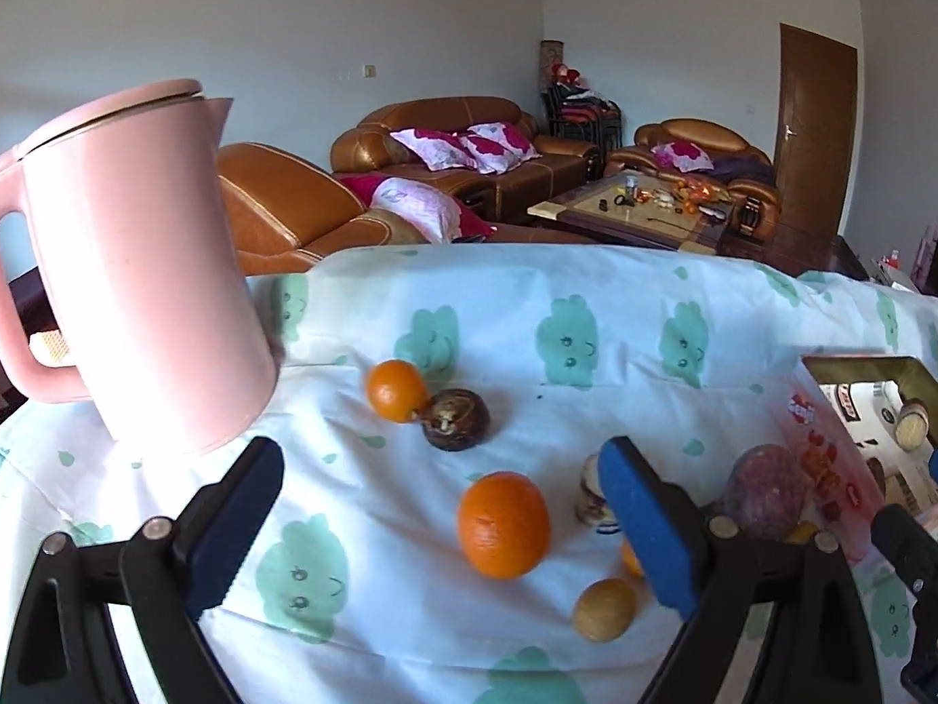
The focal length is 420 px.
In terms of distance to the camera, between the dark wrinkled fruit at (456, 418) and the pink kettle at (113, 186) the larger belongs to the dark wrinkled fruit.
The real-world width of the dark wrinkled fruit at (456, 418) is close to 38 millimeters.
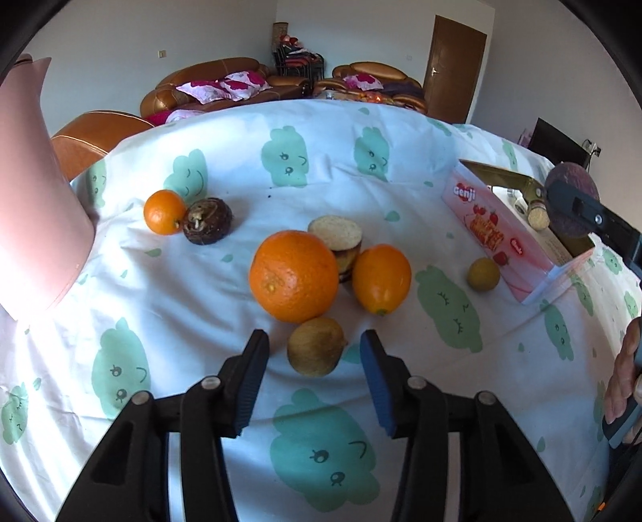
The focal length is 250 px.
In terms of distance to the camera, between the large orange at (293, 270) and the dark wrinkled fruit at (208, 218) the larger belongs to the dark wrinkled fruit.
The real-world width of the large orange at (293, 270) is close to 44 millimeters.
